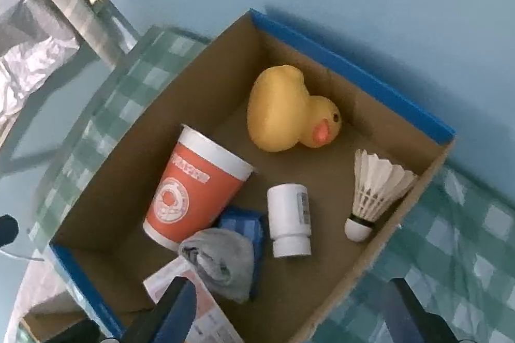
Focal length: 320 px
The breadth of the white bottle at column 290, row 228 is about 0.036 meters.
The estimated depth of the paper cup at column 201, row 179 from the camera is 0.256 meters.
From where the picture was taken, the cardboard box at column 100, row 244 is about 0.284 meters away.
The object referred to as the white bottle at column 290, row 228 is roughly 0.064 meters long.
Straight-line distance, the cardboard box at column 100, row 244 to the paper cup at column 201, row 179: 0.143 meters.
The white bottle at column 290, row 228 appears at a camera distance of 0.277 meters.
